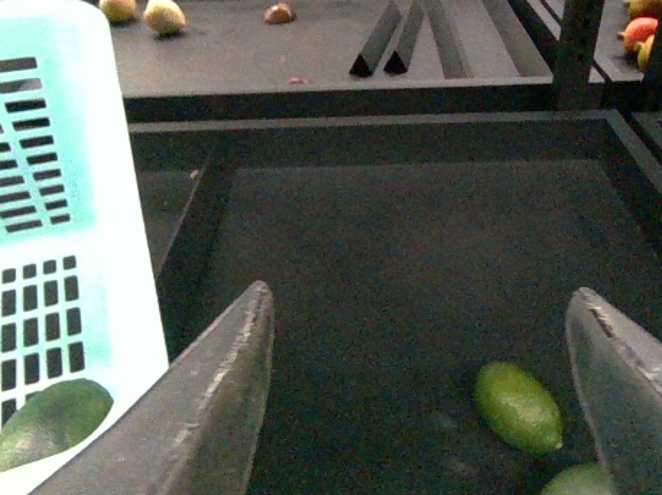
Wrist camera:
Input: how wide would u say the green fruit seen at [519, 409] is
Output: 0.055 metres.
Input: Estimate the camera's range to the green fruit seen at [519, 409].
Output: 0.477 metres.
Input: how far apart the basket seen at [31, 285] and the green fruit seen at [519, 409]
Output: 0.394 metres.
